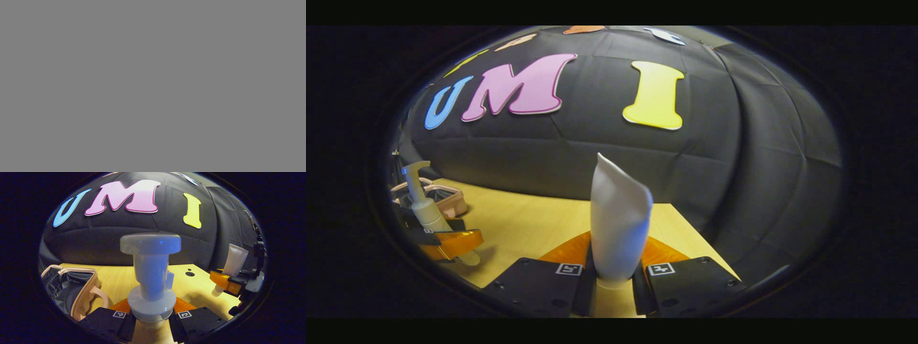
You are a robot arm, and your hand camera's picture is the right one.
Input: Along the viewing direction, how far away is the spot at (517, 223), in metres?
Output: That's 0.259 metres.
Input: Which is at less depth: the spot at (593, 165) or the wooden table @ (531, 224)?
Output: The wooden table @ (531, 224), I think.
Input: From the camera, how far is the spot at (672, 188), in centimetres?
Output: About 44.8 centimetres.
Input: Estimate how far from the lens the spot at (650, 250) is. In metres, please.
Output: Around 0.098 metres.
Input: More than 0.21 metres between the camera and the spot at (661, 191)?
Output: yep
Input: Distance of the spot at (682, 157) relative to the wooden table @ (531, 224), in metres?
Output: Best guess: 0.461 metres.
